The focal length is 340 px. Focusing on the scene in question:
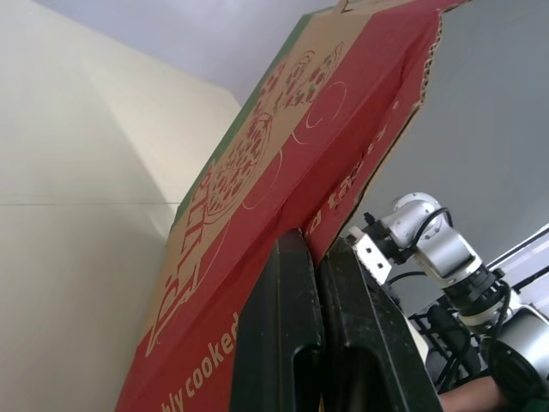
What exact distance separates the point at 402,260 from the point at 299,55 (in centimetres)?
27.9

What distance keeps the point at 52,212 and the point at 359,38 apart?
27.4 centimetres

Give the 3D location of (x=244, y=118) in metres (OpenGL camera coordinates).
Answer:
(-0.023, 0.063, -0.242)

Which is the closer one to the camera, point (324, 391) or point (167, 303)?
point (324, 391)

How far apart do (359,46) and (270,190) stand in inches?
2.54

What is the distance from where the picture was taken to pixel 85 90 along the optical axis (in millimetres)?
439

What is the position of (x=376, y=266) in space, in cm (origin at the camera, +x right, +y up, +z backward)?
(10.1, -5.9, -34.4)

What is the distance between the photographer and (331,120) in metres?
0.113

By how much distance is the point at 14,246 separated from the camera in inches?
9.46

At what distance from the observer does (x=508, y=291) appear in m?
0.382

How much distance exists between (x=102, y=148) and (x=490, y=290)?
0.467 m

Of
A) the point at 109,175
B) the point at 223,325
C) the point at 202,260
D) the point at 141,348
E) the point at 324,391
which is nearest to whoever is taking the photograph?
the point at 324,391

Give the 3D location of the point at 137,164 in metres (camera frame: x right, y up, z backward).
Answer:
(-0.167, 0.052, -0.410)

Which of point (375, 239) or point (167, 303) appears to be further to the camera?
point (375, 239)

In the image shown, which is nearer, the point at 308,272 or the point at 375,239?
the point at 308,272

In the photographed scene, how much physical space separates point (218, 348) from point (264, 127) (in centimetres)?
11.6

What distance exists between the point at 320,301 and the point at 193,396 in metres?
0.084

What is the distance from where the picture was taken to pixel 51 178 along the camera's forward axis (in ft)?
1.000

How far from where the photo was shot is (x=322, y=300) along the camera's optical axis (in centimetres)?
6.8

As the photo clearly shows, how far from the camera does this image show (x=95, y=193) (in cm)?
33.1

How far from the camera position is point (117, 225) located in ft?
1.059

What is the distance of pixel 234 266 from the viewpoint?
12.5 centimetres

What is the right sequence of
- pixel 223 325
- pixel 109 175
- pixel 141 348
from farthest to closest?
pixel 109 175, pixel 141 348, pixel 223 325
